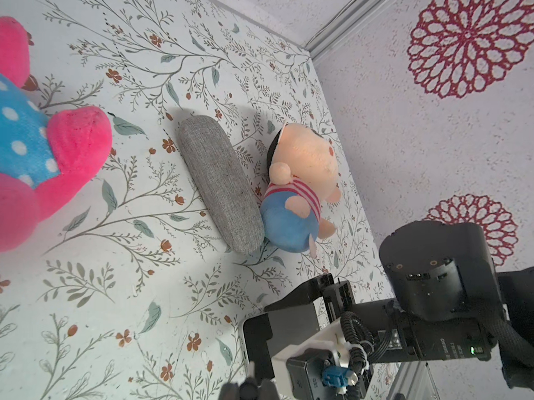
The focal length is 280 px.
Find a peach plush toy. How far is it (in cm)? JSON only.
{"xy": [302, 157], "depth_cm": 36.3}
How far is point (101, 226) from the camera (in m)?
0.228
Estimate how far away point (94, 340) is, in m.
0.206
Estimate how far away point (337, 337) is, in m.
0.237
